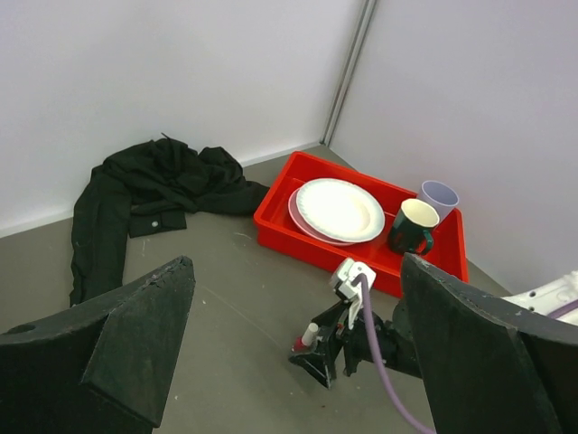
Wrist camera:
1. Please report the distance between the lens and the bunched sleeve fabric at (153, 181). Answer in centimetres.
Looks like 72.2 cm.
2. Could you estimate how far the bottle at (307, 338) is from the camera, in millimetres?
I'd say 532 mm.
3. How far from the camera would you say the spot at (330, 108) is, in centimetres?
Its depth is about 106.8 cm.
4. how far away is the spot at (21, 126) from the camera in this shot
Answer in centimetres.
Depth: 56.7 cm.
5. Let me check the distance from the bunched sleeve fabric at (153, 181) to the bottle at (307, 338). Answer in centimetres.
44.3 cm
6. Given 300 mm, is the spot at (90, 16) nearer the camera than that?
no
